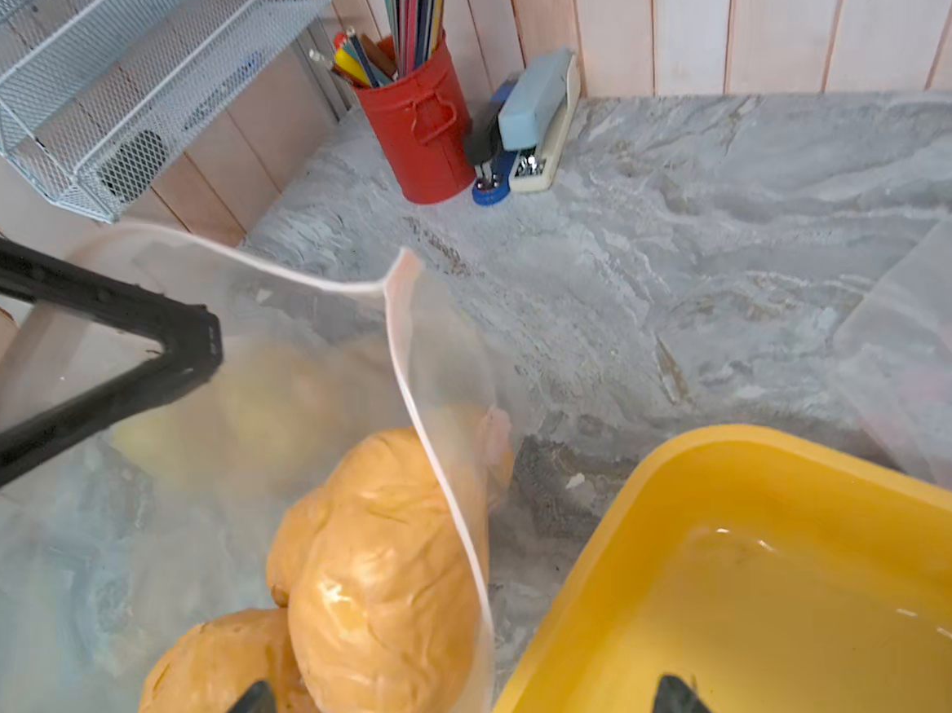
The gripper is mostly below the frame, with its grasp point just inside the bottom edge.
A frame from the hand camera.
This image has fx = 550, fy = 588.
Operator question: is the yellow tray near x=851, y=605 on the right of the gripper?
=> yep
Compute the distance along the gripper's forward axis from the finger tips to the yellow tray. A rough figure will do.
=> 0.13 m
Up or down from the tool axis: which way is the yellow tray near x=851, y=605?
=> down
